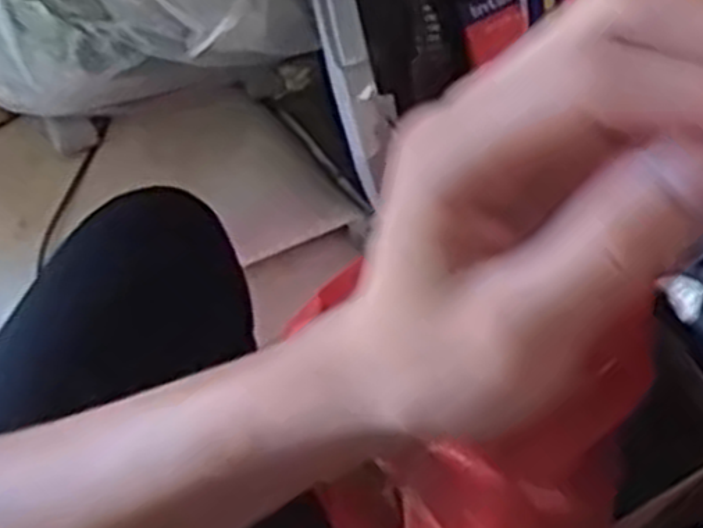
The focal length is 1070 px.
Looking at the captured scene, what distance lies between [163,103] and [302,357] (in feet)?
3.37

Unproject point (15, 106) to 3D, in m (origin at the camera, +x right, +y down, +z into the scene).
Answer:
(-0.368, -0.180, 1.253)

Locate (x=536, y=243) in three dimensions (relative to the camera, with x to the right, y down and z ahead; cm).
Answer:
(4.3, -0.4, 24.4)

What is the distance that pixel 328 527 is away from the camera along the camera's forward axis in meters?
0.95

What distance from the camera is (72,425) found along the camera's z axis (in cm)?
38.4

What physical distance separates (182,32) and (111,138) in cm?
17.8

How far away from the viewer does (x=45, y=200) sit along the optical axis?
128.8 centimetres

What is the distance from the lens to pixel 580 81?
0.23 meters

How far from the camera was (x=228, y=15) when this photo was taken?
44.34 inches

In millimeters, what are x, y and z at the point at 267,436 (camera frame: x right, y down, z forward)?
(-22, 47, 315)

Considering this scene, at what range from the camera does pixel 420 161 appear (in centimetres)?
24.6

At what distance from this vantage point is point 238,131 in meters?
1.26

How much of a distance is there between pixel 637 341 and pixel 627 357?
0.02 m

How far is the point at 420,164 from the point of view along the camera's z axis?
0.808ft

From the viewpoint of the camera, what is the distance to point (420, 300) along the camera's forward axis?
0.26 m
